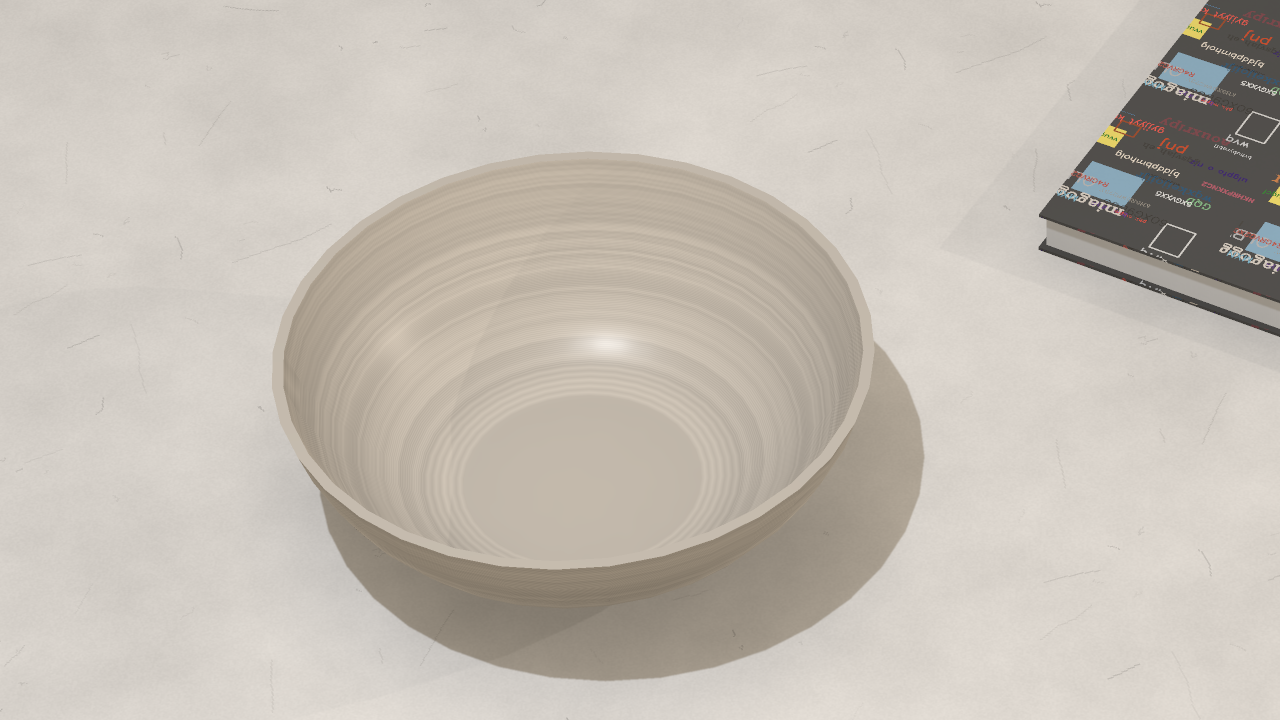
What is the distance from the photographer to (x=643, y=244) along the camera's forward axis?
1.330 metres

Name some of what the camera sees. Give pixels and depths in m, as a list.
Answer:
- bowl (574,375): 1.329 m

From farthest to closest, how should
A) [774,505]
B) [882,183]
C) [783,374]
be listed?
1. [882,183]
2. [783,374]
3. [774,505]

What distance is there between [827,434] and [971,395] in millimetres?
67

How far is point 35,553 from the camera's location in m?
1.296

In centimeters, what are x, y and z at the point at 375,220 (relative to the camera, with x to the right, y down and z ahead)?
(-7.2, -3.8, 130.9)

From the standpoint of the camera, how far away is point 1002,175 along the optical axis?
4.555 feet

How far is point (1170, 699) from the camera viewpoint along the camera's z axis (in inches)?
48.76

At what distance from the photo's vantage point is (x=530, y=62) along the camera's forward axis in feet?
4.708

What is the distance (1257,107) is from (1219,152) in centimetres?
2.3

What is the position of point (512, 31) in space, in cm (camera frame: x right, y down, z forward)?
(-3.9, -9.9, 144.6)

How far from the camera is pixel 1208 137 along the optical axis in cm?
137.6

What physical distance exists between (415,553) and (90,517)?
123 millimetres

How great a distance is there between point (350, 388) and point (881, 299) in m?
0.158

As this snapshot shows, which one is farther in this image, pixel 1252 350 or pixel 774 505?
pixel 1252 350

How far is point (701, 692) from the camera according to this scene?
4.094ft

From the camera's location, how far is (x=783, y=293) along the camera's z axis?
130.9 centimetres

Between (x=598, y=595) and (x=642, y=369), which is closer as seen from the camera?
(x=598, y=595)
